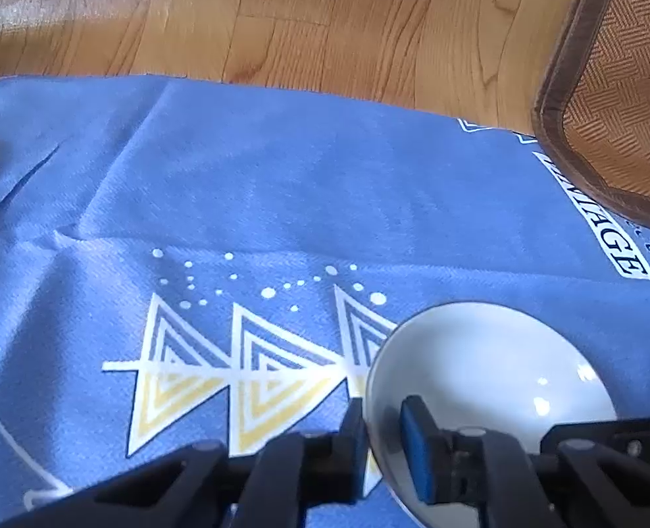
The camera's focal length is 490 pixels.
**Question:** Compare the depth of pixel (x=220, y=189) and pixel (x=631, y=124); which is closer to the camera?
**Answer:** pixel (x=220, y=189)

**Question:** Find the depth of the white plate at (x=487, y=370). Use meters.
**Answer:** 0.167 m

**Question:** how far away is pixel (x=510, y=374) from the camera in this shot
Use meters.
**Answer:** 0.167 m

